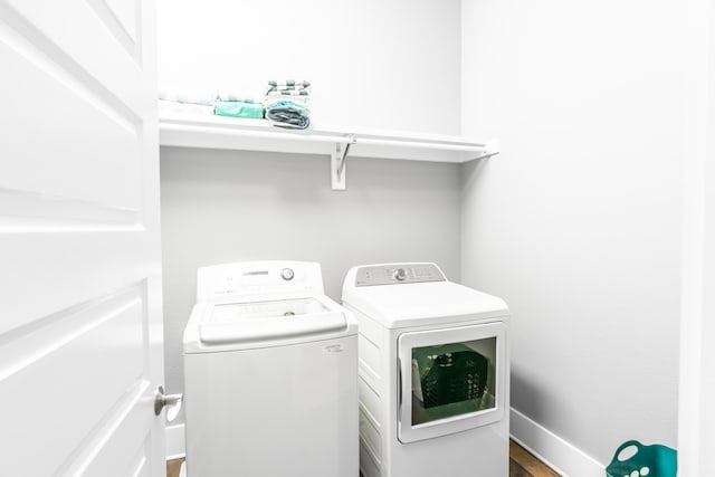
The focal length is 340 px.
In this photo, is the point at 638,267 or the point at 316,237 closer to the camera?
the point at 638,267

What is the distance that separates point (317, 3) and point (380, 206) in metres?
1.24

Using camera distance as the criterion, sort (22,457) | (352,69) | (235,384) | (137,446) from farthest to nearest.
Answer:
1. (352,69)
2. (235,384)
3. (137,446)
4. (22,457)

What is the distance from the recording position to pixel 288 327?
1238 millimetres

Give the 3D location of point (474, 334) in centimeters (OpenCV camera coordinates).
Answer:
(49, 41, 142)

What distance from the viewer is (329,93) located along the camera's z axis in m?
2.03

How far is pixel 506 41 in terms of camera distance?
6.21 feet

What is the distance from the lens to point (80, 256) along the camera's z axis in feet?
1.53

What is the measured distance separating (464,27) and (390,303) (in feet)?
6.40

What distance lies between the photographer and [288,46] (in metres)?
1.93

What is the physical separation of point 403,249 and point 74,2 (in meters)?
1.93

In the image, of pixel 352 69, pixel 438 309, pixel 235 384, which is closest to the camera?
pixel 235 384

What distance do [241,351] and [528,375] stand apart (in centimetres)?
152

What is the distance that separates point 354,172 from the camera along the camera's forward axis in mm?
2100

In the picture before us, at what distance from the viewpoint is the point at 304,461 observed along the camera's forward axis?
1266 millimetres

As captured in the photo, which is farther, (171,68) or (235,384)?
(171,68)

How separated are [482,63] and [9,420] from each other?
2461mm

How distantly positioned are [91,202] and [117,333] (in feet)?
0.78

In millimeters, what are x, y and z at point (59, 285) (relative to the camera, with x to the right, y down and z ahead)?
(-368, 58, 416)

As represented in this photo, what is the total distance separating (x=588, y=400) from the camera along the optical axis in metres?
1.51

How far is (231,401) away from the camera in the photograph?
1173 millimetres

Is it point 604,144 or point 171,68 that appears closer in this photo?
point 604,144

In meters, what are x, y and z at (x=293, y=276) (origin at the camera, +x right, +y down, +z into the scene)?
(-0.34, 0.20, 1.80)
